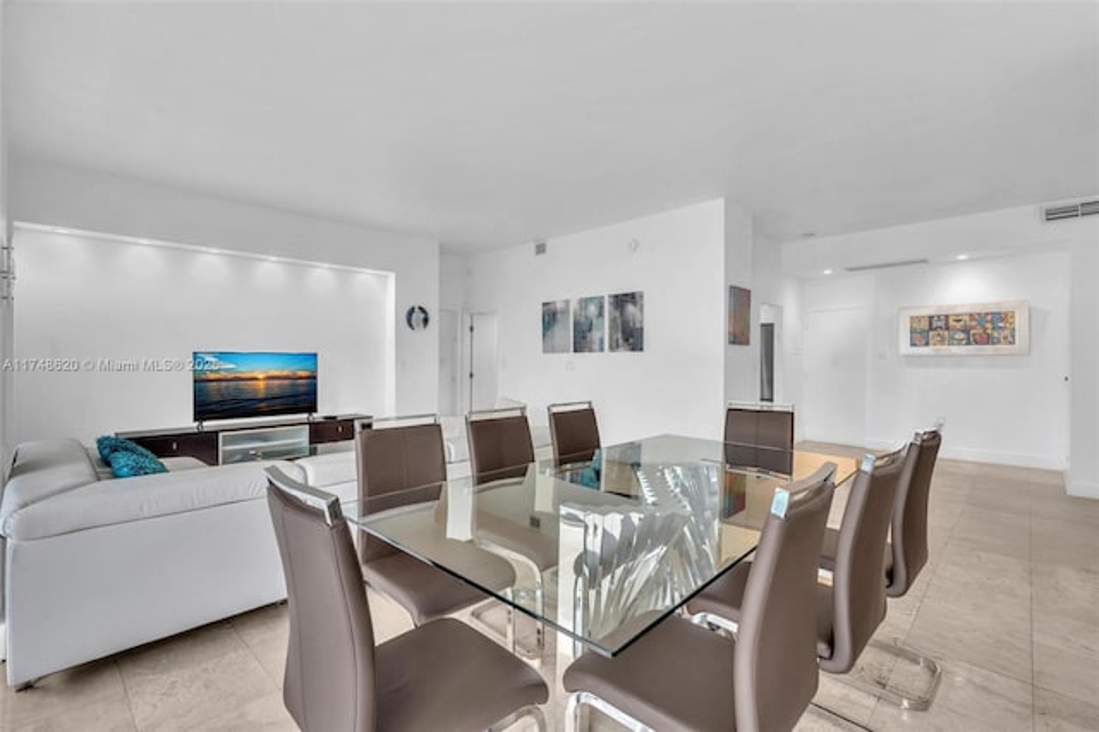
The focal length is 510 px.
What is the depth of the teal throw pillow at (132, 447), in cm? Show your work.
Edges: (100, 458), (156, 455)
Actual span ≈ 33.3 cm
Span in the image = √((156 − 100)² + (458 − 455)²) = 56 px
Depth = focal length × actual span ÷ span in the image = 510 × 33.3 ÷ 56 = 303.3 cm
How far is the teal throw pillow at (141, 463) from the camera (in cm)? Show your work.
Edges: (108, 467), (161, 461)
Actual span ≈ 26.6 cm
Span in the image = √((161 − 108)² + (467 − 461)²) = 53 px
Depth = focal length × actual span ÷ span in the image = 510 × 26.6 ÷ 53 = 256.0 cm
